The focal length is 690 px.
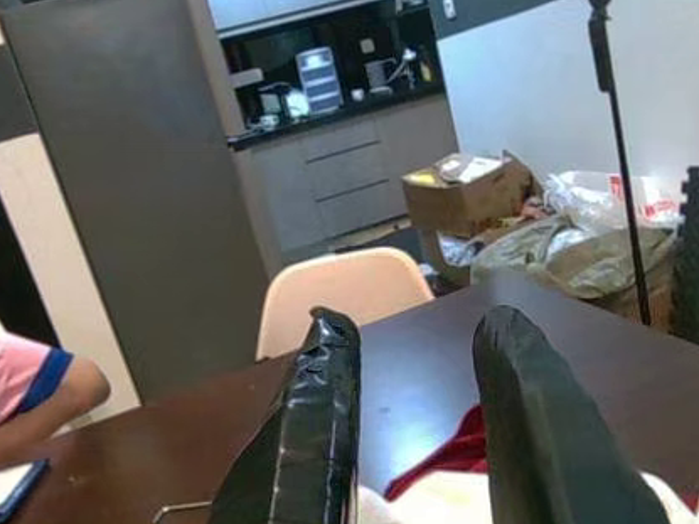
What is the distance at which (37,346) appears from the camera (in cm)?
79.1

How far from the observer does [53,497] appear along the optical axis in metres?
0.553

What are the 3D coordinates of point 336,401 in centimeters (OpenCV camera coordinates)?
(-0.2, 1.6, 7.9)

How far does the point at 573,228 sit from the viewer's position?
1813 mm

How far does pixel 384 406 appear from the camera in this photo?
21.58 inches

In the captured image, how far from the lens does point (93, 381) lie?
809mm

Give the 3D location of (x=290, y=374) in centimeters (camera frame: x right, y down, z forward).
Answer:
(-0.7, 1.4, 8.3)

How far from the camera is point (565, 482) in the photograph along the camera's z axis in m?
0.067

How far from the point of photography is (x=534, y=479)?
0.227 feet

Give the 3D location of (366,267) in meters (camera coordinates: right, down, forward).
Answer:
(0.022, 0.007, 0.902)

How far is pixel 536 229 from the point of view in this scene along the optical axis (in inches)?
74.30

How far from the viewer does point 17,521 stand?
0.527 meters
